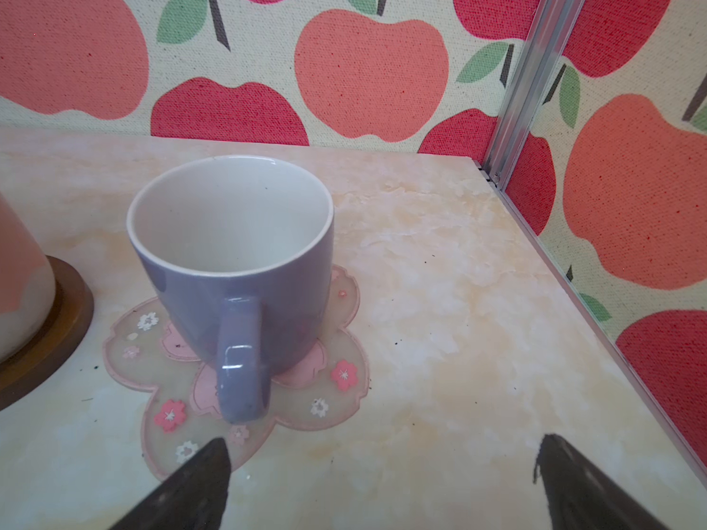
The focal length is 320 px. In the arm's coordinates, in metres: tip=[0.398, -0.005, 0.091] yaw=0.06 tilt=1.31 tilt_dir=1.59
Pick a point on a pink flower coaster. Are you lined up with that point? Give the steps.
Pink flower coaster: at (343, 390)
Where the gripper would land if it went straight down: (357, 528)
Offset right in the image ≈ -0.012 m
Offset up in the image ≈ 0.062 m
Image right, in the arm's axes = (cos(yaw), sin(yaw)) = (cos(0.06), sin(0.06)) = (0.998, 0.060)
Image up, in the arm's axes = (-sin(yaw), cos(yaw)) = (-0.060, 0.998)
Move = offset right × image right + offset up × image up = -0.012 × (0.998, 0.060) + 0.062 × (-0.060, 0.998) = (-0.016, 0.061) m
Goal = tip + move = (0.398, -0.005) + (-0.016, 0.061) = (0.382, 0.056) m
Length of the move = √((-0.016)² + 0.061²) = 0.063 m
Lined up (within 0.02 m)? 0.063 ≥ 0.02, so no
